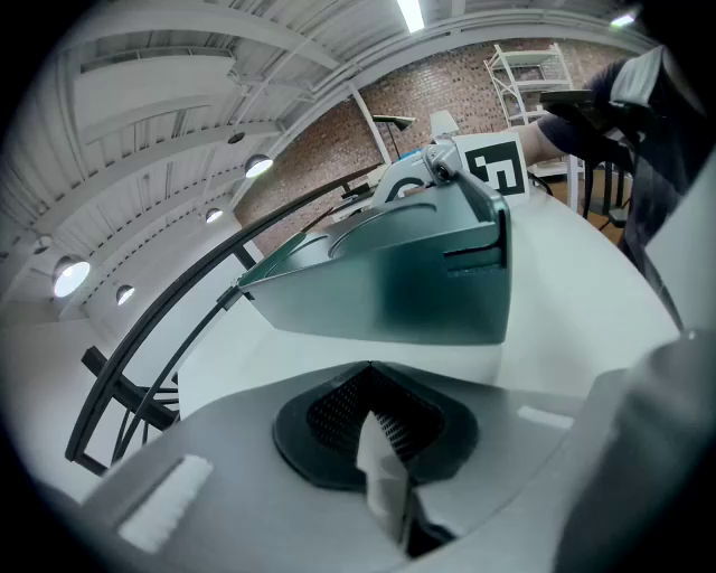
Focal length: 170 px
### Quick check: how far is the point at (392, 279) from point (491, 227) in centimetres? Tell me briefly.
About 5.9 cm.

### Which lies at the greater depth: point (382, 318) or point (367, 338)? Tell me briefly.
I'd go with point (367, 338).

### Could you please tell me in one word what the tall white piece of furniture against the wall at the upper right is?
Shelf

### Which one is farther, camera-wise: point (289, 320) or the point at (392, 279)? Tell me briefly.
Point (289, 320), by depth.

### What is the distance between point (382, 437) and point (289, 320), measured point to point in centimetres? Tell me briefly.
About 17.1 cm, straight-line.

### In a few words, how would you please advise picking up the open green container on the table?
Grip a side wall and keep it level.

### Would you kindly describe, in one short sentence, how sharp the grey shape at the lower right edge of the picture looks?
It looks blurry and out of focus.

